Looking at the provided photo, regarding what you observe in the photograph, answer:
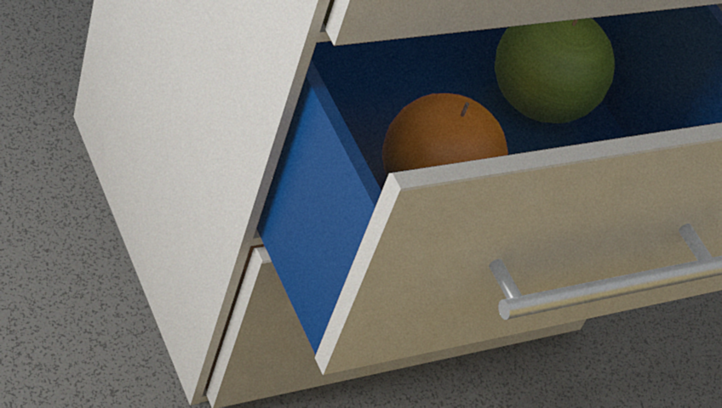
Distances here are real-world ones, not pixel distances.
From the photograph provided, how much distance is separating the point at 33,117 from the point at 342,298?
439 millimetres

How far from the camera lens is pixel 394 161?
931 mm

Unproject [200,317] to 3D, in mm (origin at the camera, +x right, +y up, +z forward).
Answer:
(-103, -73, 999)

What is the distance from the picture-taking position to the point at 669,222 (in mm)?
889

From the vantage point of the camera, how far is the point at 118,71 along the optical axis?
3.527 feet

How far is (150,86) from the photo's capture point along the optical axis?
3.350ft

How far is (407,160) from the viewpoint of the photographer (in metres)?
0.923

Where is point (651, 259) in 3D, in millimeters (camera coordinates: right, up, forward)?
(172, -33, 917)

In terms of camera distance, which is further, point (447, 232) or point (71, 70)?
point (71, 70)

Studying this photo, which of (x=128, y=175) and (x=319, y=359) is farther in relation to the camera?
(x=128, y=175)

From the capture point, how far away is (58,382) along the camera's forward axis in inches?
40.44

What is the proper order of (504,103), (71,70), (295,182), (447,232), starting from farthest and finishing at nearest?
(71,70), (504,103), (295,182), (447,232)

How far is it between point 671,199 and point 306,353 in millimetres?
282

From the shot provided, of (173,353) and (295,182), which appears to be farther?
(173,353)

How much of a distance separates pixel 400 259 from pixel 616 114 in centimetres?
32.3

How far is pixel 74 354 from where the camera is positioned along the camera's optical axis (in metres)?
1.045

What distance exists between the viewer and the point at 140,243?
42.82 inches

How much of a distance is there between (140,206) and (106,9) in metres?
0.139

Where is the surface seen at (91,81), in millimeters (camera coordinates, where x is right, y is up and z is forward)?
(-197, 90, 1134)

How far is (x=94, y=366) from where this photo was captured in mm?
1043

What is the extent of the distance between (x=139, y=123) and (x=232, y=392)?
0.633 feet

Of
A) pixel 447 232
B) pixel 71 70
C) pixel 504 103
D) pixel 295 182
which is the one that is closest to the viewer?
pixel 447 232

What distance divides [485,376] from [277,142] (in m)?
0.341
